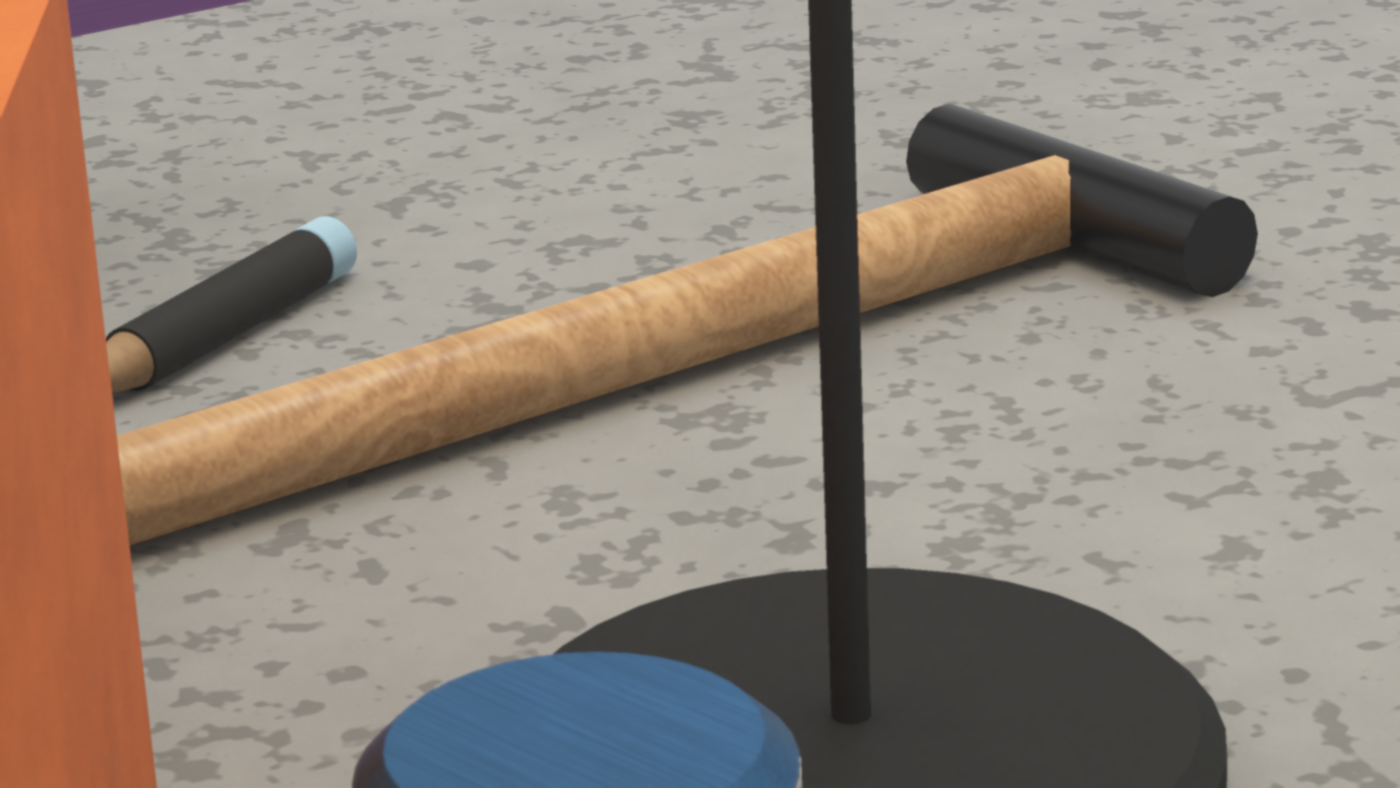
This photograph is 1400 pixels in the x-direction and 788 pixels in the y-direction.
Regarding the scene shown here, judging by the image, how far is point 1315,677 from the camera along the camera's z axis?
71.3cm

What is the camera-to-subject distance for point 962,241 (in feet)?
2.998

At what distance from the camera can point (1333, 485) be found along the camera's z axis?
2.626ft

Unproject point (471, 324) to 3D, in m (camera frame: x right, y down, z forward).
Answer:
(-0.059, -0.018, 0.918)

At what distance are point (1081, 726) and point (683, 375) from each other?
24.1cm

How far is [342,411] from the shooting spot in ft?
2.665

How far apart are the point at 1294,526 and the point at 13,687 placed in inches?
14.00

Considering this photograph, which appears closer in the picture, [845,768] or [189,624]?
[845,768]

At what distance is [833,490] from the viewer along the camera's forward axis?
646mm

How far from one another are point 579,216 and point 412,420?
183mm

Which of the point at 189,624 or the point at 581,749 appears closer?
the point at 581,749

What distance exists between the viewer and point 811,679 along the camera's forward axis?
2.239ft

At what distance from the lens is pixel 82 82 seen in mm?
1135

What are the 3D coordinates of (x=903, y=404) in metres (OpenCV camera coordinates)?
(0.049, 0.003, 0.856)

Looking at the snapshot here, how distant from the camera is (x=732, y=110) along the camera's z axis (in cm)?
107.8

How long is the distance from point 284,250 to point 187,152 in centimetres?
14.5
